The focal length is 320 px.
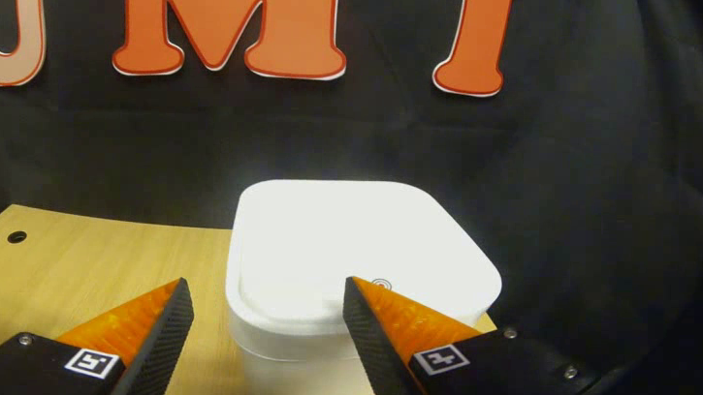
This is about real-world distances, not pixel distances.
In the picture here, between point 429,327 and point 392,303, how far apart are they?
0.088 ft

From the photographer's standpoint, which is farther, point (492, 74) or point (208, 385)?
point (492, 74)

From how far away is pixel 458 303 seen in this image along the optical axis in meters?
0.200

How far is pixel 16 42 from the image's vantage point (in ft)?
0.706

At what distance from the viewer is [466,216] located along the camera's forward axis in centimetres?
75.0

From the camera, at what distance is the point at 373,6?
1.206 ft

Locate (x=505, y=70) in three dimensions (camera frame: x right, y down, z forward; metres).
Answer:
(0.309, -0.244, 0.492)

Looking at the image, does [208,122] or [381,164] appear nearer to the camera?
[208,122]

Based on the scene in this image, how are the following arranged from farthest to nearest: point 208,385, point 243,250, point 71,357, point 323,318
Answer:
point 208,385 → point 243,250 → point 323,318 → point 71,357

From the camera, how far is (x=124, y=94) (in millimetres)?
364

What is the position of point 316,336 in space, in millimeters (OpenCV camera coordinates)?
(-14, 91, 164)

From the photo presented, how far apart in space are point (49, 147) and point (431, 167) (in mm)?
778

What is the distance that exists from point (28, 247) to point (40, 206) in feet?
0.510

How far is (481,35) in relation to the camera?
1.422ft

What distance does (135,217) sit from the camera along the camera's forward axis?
0.565m

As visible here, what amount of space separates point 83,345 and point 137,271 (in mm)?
523

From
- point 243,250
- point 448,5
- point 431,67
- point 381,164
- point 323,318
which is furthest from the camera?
point 381,164

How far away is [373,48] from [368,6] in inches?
2.93

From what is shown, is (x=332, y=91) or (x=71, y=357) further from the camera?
(x=332, y=91)

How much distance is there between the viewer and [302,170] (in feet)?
1.827

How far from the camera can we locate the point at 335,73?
0.432m

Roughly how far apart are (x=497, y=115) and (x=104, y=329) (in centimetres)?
66.2

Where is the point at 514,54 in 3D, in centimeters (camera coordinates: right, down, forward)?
(33.1, -27.3, 47.3)
